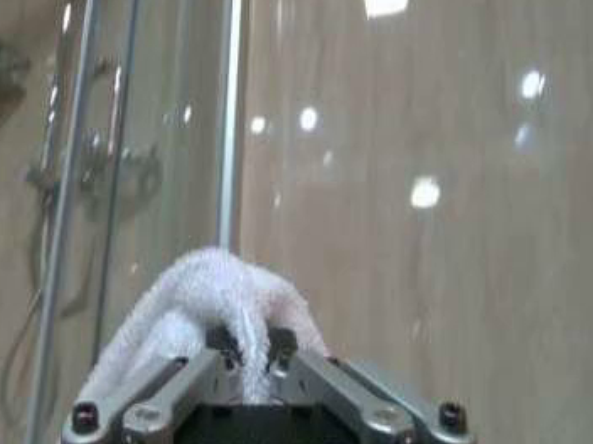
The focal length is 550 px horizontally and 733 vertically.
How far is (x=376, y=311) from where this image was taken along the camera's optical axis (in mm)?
1049

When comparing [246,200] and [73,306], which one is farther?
[246,200]

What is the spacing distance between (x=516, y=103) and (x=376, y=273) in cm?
34.8

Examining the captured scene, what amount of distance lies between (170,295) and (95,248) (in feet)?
1.942

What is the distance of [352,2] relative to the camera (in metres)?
1.212

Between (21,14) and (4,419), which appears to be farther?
(21,14)

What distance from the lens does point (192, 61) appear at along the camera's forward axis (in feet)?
3.879

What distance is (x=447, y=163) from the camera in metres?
1.081

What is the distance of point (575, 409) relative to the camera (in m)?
0.935

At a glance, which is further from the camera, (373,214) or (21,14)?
(21,14)

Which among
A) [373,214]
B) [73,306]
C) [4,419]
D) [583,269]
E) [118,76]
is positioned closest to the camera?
[73,306]

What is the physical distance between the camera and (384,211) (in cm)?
109.3

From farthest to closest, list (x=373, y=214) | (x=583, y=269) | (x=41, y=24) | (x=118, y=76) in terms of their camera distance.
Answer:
(x=41, y=24) > (x=373, y=214) > (x=583, y=269) > (x=118, y=76)

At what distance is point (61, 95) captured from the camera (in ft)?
4.582

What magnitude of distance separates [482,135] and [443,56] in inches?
5.80

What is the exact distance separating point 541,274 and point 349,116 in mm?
410

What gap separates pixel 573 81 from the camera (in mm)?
1047

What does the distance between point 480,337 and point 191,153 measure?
621mm

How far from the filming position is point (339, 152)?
3.760 feet

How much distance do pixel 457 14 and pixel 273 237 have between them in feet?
1.641

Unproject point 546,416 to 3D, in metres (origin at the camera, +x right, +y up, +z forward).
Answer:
(0.385, -0.225, 0.941)

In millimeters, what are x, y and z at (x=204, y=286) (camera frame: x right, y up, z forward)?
(-39, -20, 231)

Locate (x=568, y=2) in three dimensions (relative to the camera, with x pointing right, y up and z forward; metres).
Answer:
(0.502, 0.310, 1.081)
